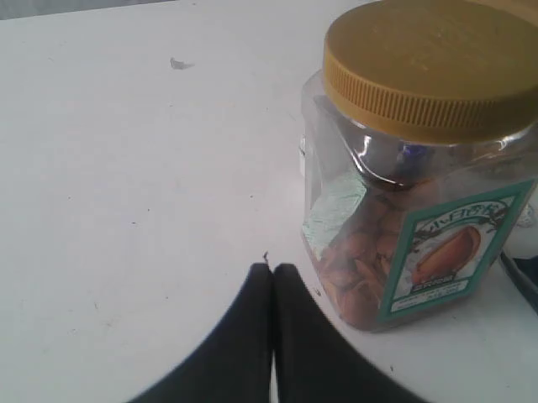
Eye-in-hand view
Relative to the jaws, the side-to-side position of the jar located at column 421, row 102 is 4.9 cm to the right.
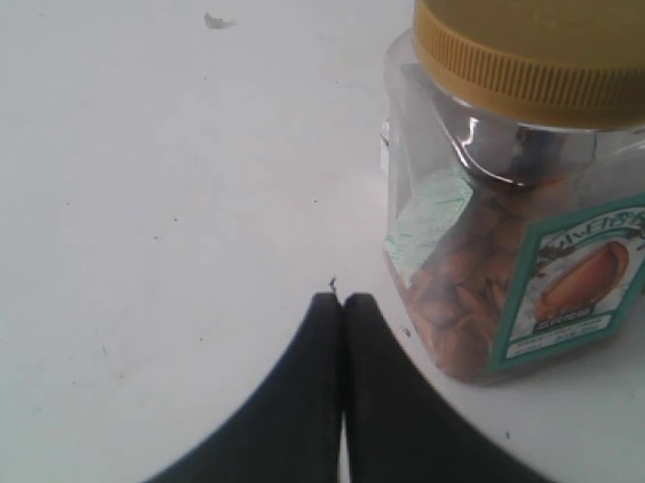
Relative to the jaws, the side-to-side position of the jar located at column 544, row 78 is 4.9 cm to the right.
